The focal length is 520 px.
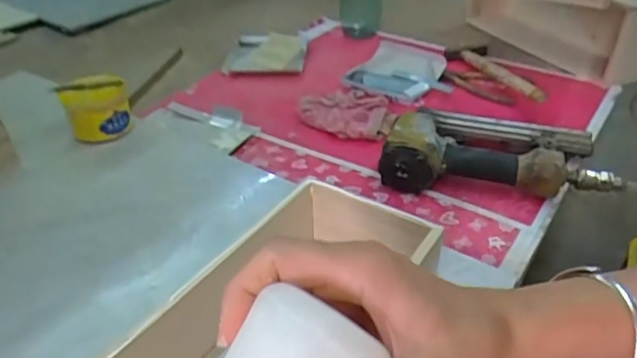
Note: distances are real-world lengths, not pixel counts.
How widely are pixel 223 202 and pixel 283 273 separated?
336 millimetres

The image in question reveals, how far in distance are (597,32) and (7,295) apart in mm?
959

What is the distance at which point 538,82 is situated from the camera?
82.5 cm

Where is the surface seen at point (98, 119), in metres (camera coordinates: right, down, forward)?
(-0.272, -0.074, 0.641)

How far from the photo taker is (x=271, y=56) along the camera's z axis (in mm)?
898

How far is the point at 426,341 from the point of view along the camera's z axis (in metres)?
0.213

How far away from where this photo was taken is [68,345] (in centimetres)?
41.6

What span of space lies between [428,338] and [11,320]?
37.8 centimetres

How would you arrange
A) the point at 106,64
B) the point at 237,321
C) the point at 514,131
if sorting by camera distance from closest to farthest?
1. the point at 237,321
2. the point at 514,131
3. the point at 106,64

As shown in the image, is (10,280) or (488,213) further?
(488,213)

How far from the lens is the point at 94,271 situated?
1.561ft

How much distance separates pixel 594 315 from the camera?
259 millimetres

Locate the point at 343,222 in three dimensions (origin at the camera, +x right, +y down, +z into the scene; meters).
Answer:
(0.021, 0.037, 0.441)

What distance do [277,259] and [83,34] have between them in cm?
96.1

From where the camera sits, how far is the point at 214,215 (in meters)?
0.531

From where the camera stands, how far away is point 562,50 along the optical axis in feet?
3.096

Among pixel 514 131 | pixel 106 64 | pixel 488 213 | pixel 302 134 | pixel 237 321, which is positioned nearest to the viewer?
pixel 237 321

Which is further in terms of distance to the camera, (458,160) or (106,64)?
(106,64)

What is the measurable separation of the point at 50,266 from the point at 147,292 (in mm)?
103

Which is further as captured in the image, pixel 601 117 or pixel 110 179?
pixel 601 117

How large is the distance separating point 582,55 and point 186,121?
28.96 inches

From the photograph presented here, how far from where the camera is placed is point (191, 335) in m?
0.357

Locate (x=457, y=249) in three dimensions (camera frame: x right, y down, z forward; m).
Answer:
(0.137, 0.070, 0.514)
